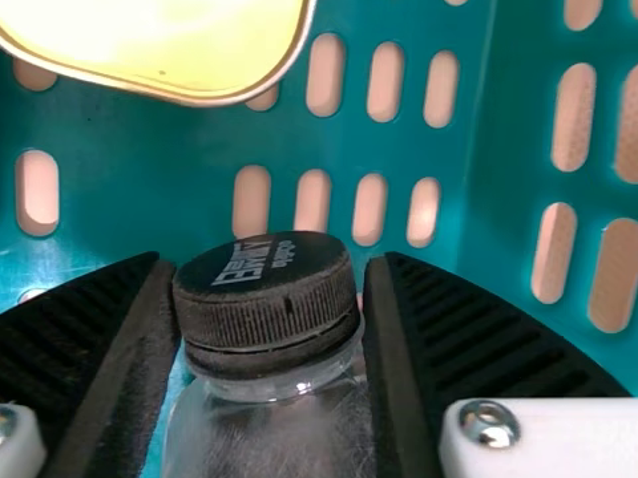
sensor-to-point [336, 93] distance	15 cm
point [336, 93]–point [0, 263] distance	10 cm
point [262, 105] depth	15 cm
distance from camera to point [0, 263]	13 cm
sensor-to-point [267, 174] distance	15 cm
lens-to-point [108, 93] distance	13 cm
